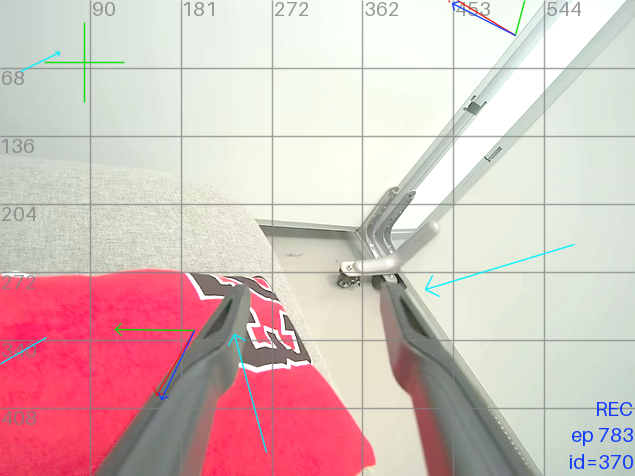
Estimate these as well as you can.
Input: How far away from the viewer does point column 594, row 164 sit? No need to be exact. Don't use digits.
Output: fifty-three centimetres
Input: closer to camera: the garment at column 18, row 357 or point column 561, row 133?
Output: the garment at column 18, row 357
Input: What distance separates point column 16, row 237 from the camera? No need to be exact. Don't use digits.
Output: twenty centimetres
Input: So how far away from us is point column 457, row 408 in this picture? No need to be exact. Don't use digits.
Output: seven centimetres
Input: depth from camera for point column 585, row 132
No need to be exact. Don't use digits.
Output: fifty-three centimetres
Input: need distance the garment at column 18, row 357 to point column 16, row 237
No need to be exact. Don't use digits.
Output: twelve centimetres
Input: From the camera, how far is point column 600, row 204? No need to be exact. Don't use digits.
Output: fifty-three centimetres
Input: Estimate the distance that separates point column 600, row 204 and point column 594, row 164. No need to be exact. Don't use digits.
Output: seven centimetres
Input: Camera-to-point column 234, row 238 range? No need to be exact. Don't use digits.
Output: twenty-eight centimetres
